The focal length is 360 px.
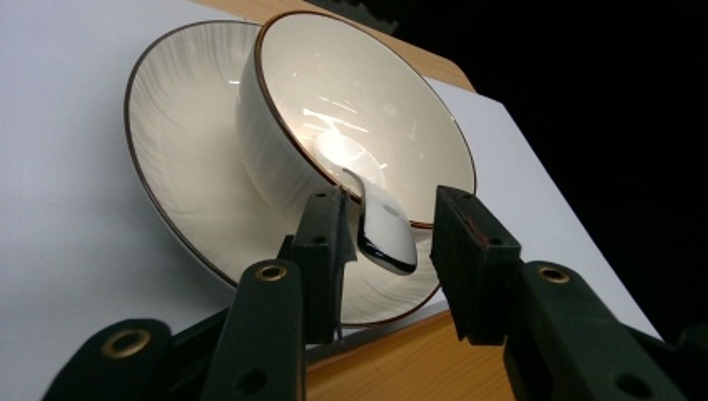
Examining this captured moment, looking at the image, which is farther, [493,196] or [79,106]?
[493,196]

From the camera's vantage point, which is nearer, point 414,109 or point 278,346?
point 278,346

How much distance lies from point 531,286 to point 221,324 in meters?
0.056

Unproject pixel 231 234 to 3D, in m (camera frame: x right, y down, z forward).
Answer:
(-0.059, 0.016, 0.173)

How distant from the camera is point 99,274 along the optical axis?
13.7cm

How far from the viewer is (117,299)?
0.136 metres

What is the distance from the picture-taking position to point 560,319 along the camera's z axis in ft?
0.184

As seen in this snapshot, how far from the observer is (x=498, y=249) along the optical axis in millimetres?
72

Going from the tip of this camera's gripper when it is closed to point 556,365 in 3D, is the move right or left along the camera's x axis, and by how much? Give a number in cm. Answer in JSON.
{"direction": "right", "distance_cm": 2.0}

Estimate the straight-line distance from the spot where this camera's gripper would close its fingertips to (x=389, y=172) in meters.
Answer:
0.105

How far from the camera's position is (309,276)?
75 mm

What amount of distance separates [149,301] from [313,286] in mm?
100

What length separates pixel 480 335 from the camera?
0.076m

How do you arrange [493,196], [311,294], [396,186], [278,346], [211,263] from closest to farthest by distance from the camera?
[278,346] → [311,294] → [211,263] → [396,186] → [493,196]

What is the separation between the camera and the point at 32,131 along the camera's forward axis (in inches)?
6.08

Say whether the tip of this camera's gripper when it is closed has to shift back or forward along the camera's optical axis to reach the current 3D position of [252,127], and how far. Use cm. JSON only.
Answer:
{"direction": "forward", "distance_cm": 3.2}

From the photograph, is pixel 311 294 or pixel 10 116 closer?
pixel 311 294

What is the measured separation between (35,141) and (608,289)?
1.519ft

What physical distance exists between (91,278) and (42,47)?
0.127m

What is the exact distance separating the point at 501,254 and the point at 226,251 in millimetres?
128

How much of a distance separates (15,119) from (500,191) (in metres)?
0.351

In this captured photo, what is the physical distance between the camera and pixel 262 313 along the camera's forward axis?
2.32 inches

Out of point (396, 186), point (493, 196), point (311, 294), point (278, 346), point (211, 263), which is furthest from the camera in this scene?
point (493, 196)

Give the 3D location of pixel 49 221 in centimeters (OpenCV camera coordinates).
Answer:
(-11.7, 0.8, 13.8)

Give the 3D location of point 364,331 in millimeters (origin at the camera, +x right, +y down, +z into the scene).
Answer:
(5, 65, 181)

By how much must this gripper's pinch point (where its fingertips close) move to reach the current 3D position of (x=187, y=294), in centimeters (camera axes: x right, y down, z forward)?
(-7.9, 3.2, 3.8)

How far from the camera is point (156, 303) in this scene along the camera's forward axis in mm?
142
